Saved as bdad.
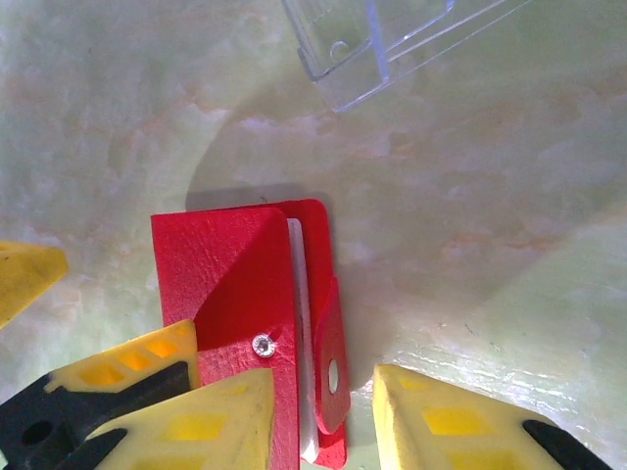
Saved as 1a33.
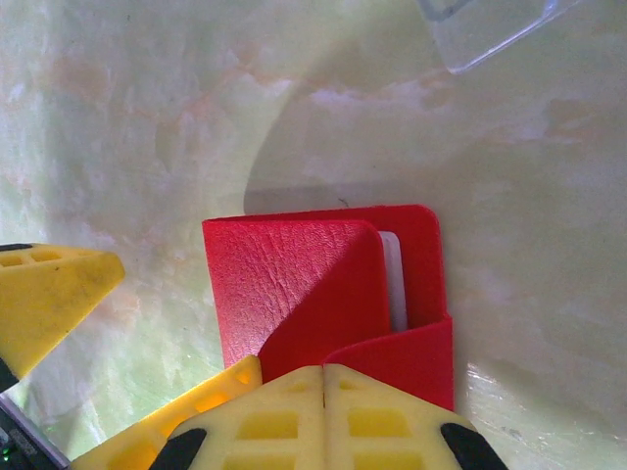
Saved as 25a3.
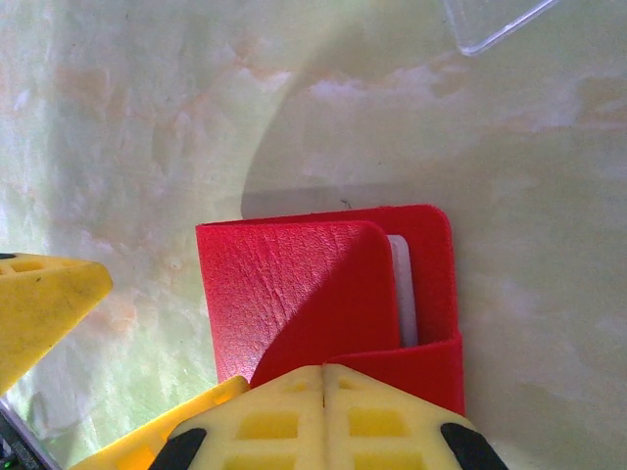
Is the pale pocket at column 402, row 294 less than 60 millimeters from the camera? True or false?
False
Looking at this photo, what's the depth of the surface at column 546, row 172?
Roughly 76 millimeters
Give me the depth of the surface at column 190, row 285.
Roughly 155 millimeters
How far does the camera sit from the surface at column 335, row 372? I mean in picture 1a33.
Roughly 85 millimeters
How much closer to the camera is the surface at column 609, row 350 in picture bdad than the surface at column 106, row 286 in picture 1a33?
65 millimeters
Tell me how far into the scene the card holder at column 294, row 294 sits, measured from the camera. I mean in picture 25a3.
Roughly 103 millimeters
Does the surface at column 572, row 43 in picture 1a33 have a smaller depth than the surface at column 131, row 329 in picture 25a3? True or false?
True
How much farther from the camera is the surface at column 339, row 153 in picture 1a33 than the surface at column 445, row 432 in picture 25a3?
53 millimeters
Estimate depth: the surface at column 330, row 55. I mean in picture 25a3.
Roughly 102 millimeters
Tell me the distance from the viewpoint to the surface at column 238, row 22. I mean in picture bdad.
Roughly 156 millimeters
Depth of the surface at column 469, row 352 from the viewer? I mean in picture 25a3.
Roughly 90 millimeters
